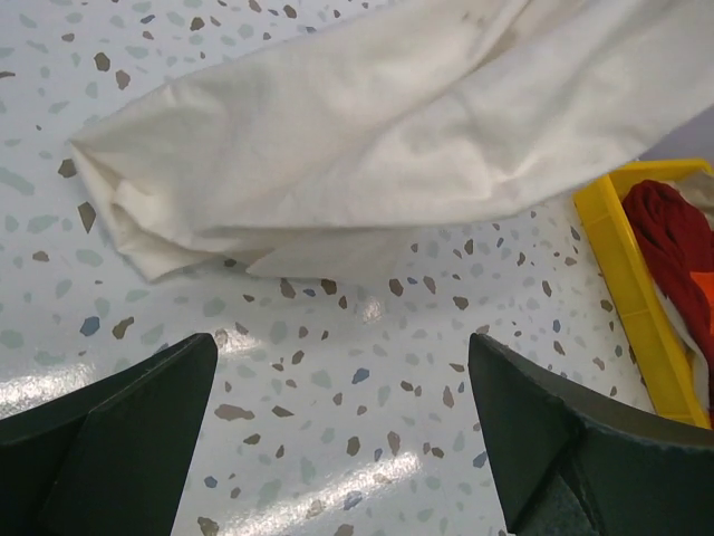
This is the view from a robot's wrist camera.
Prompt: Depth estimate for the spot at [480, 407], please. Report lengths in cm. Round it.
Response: It's about 13 centimetres away.

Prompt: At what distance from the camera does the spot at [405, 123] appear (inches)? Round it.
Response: I'd say 10 inches.

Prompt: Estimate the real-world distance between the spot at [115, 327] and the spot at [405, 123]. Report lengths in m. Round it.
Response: My estimate is 0.27 metres.

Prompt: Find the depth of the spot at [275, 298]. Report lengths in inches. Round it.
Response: The camera is 15 inches from the spot at [275, 298].

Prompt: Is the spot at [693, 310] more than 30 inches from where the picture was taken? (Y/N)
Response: N

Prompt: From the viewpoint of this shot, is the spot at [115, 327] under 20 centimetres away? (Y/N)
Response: N

